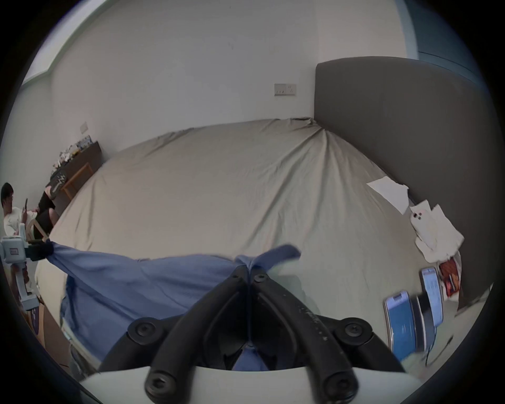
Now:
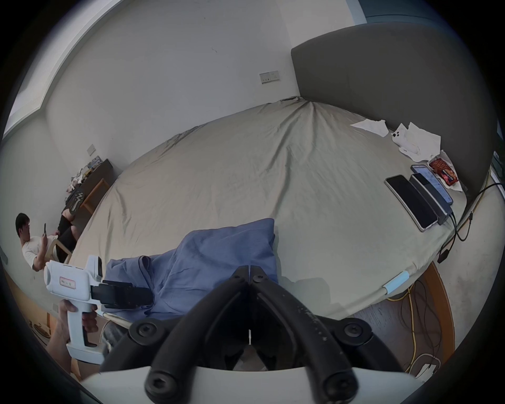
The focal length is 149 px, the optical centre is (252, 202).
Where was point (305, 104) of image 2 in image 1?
[317, 132]
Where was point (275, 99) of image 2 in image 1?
[285, 116]
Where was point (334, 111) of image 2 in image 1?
[349, 154]
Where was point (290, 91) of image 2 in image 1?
[304, 110]
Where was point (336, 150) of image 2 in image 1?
[343, 233]
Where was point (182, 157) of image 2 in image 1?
[160, 173]
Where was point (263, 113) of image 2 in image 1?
[267, 133]
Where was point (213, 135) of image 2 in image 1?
[202, 149]
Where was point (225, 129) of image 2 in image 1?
[218, 145]
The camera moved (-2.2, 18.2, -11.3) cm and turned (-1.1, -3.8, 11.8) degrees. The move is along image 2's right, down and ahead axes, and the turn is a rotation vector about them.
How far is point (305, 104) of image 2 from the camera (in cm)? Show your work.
Match in image 1: (317, 132)
Lens distortion: too large to triangulate
Depth by eye ≈ 90.1 cm
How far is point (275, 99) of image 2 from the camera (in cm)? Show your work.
Match in image 1: (285, 116)
Lens distortion: too large to triangulate
Depth by eye ≈ 119.3 cm
